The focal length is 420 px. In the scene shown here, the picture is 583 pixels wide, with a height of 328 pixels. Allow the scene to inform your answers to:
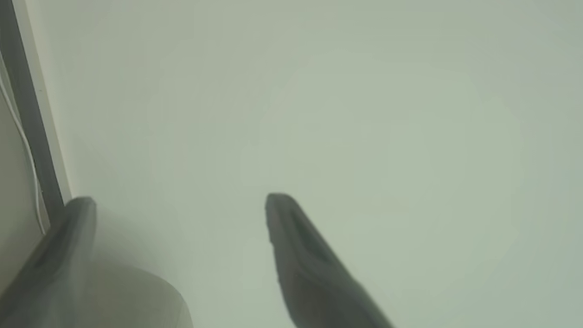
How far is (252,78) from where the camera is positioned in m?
0.675

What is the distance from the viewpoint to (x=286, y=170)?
2.495ft

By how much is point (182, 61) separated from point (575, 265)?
2.460ft

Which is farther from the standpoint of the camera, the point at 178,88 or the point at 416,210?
the point at 416,210

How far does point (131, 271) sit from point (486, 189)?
61.8cm

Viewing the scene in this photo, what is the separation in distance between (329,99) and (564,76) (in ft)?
1.015

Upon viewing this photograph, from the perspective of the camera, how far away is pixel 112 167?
0.771 metres

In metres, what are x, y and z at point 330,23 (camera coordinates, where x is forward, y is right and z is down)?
(0.634, 0.054, -0.199)

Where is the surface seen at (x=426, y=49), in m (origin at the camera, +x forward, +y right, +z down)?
(0.651, 0.185, -0.160)

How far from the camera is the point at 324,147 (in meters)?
0.737

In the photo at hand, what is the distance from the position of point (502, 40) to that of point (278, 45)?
29.9 cm

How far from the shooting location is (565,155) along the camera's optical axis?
725mm

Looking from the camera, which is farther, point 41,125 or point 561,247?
point 561,247

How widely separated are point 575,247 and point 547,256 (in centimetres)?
4.3

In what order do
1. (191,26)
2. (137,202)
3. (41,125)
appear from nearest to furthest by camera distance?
(191,26), (41,125), (137,202)

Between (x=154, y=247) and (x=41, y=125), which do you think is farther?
(x=154, y=247)

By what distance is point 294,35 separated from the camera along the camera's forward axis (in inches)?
25.27

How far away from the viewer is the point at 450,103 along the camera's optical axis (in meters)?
0.691

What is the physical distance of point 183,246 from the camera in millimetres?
864

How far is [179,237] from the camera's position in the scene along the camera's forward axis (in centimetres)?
85.1

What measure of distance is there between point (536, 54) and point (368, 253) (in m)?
0.413

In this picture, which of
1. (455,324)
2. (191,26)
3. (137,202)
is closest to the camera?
(191,26)

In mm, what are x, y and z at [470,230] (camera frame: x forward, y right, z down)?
(806, 301, 115)
